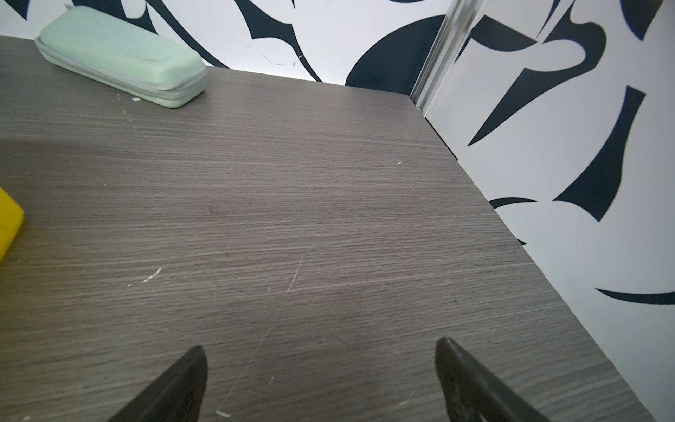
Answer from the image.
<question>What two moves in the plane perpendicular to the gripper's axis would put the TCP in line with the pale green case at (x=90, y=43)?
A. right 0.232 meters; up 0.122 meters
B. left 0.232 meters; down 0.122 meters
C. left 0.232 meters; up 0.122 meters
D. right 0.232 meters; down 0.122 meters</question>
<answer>C</answer>
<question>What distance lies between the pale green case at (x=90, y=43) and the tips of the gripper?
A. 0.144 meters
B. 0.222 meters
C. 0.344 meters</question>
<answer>C</answer>
